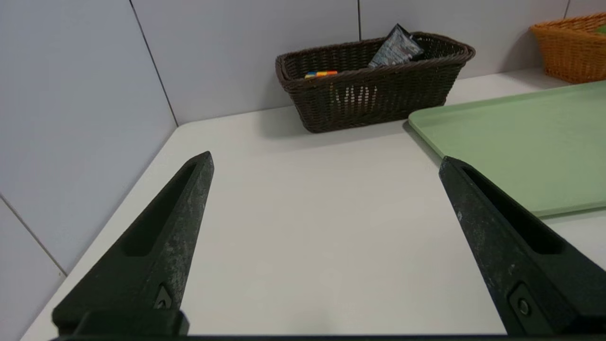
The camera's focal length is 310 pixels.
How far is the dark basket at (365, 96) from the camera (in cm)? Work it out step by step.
Actual size ≈ 25.3 cm
Edge pixels: (289, 94), (461, 68)
Size in pixels = sqrt((461 - 289)^2 + (94 - 68)^2) = 174 px
Depth = focal length * actual size / size in pixels = 310 * 25.3 / 174 = 45.1 cm
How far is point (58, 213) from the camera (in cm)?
31.1
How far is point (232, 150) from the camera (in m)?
0.505
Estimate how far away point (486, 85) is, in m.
0.587
